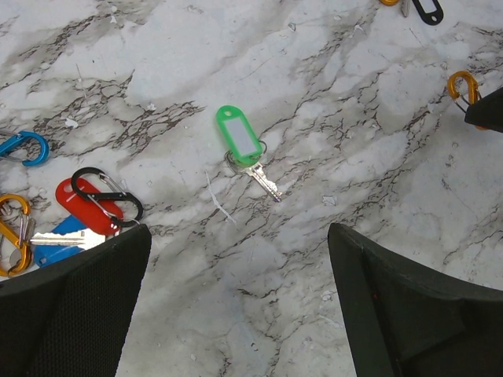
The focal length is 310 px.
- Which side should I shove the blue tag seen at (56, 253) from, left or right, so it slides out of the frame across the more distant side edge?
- Left
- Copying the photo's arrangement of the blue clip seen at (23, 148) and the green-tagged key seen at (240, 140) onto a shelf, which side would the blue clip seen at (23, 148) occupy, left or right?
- Left
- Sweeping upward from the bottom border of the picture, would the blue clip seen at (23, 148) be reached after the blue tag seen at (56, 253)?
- Yes
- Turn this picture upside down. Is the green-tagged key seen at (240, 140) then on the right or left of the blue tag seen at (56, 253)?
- Left
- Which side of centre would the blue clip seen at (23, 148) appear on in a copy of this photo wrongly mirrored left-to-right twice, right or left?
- Left
